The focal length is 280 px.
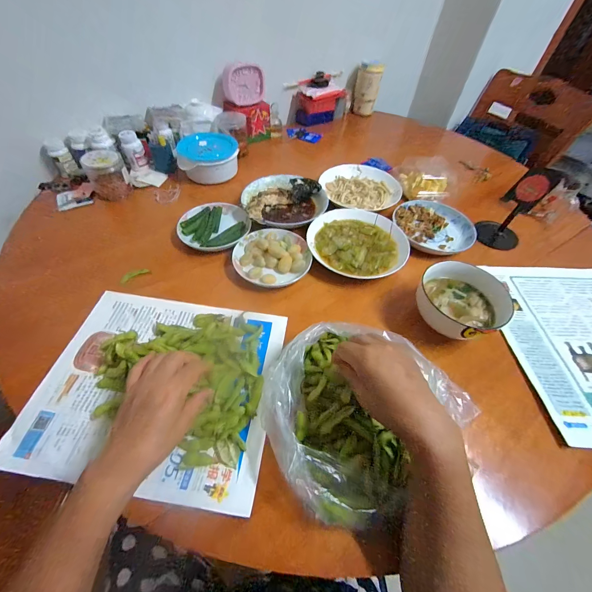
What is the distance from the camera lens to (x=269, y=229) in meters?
0.599

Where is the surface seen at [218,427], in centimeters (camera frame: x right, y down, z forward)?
(-10.2, 17.0, 36.8)

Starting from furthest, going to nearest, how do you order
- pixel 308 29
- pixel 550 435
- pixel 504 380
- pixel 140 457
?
pixel 308 29, pixel 504 380, pixel 550 435, pixel 140 457

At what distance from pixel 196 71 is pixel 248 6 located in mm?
258

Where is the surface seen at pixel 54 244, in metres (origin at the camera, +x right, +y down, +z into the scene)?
(-0.515, -0.112, 0.582)

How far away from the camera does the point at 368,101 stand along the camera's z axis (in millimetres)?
1053

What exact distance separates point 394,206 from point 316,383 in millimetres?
482

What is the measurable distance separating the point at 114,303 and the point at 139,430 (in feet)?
0.912

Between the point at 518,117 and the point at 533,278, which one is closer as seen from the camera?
the point at 533,278

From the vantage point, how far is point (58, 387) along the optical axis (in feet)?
1.317

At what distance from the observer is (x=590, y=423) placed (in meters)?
0.410

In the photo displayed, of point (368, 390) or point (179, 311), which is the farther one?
point (179, 311)

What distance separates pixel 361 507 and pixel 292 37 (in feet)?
4.418

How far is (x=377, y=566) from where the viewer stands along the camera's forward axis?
30.2cm

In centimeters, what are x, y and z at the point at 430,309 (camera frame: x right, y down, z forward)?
(21.8, 2.1, 46.4)

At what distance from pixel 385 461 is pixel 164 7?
1226 millimetres

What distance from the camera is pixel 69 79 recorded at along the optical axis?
0.705m

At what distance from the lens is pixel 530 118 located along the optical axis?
110.9cm

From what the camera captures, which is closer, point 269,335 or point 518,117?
point 269,335

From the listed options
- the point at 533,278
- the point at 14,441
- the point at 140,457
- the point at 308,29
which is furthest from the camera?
the point at 308,29

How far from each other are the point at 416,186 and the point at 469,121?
902 mm

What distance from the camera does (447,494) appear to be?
0.848 ft

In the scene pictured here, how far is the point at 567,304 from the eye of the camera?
545 millimetres
